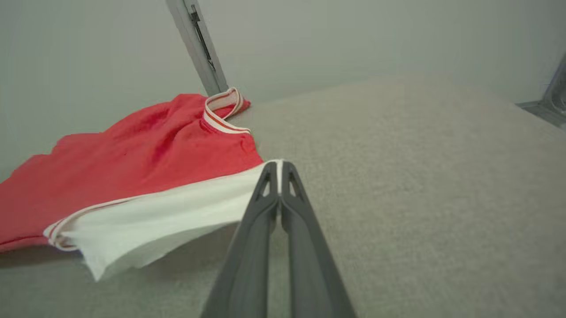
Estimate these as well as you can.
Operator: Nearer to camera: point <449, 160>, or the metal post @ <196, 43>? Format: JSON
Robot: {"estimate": "point <449, 160>"}
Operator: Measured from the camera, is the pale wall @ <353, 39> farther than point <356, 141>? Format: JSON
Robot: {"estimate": true}
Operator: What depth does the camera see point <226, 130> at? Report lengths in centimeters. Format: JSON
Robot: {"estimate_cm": 25.7}
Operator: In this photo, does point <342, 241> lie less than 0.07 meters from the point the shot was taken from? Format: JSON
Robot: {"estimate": false}
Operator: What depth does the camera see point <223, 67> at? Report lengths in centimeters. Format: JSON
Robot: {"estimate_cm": 58.1}
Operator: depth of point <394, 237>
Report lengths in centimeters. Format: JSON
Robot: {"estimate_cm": 13.7}
